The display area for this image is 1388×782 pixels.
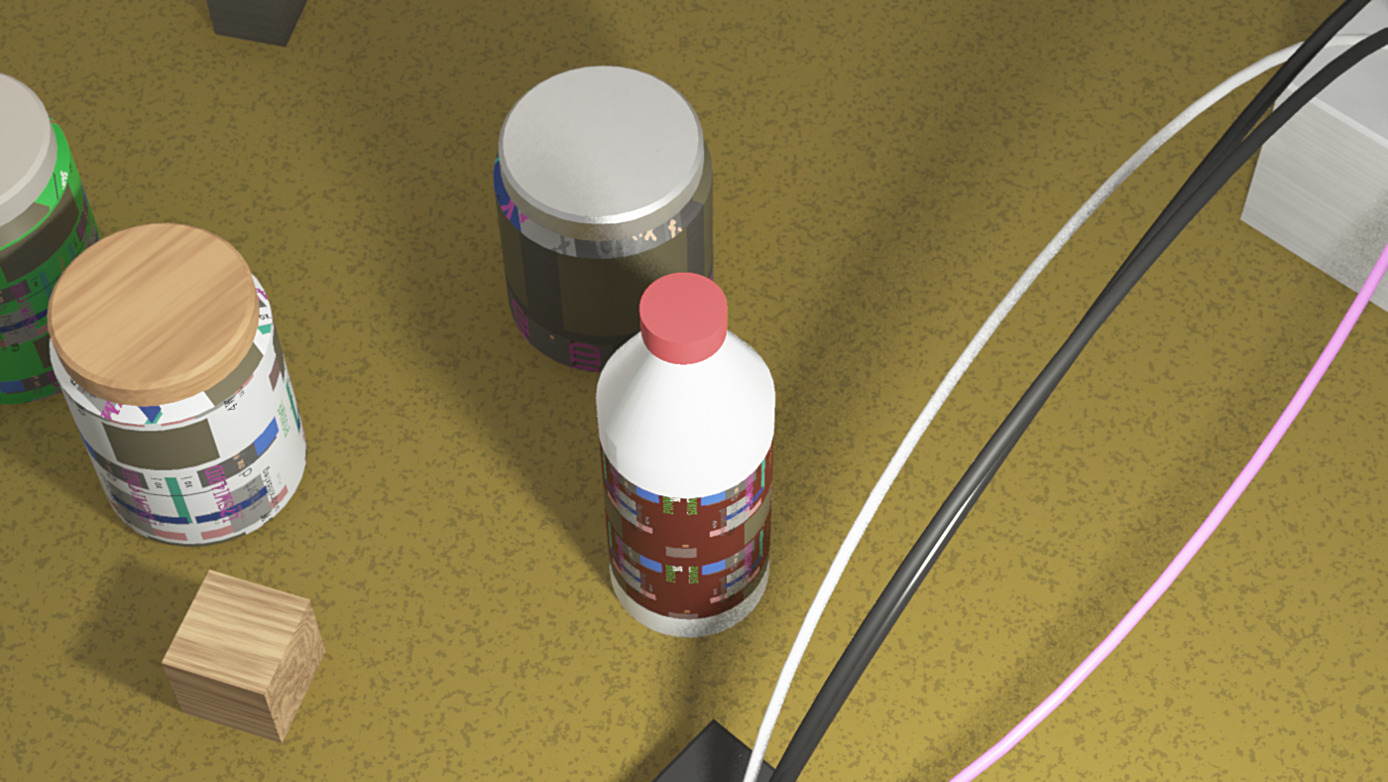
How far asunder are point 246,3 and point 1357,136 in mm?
506

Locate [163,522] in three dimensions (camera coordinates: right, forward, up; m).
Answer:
(-0.213, 0.929, -0.053)

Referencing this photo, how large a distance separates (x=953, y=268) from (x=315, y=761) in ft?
1.16

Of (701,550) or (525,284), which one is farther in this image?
(525,284)

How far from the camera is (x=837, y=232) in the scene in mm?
1038

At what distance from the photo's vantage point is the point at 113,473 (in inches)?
35.83

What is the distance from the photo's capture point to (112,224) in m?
1.04

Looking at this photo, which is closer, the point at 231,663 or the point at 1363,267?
the point at 231,663

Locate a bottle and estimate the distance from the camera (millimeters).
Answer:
(687, 463), 820 millimeters

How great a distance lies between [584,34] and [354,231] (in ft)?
0.51

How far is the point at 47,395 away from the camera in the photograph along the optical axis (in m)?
0.98

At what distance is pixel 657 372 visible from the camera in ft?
2.65

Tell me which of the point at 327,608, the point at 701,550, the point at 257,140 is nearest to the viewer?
the point at 701,550

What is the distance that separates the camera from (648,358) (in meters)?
0.81

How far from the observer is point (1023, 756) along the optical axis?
89.4cm

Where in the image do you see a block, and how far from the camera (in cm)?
[244, 656], 87.5 cm

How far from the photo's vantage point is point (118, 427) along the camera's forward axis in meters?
0.87

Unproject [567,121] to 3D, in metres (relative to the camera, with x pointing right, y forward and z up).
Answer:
(-0.051, 0.937, 0.109)

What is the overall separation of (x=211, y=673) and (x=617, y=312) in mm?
220
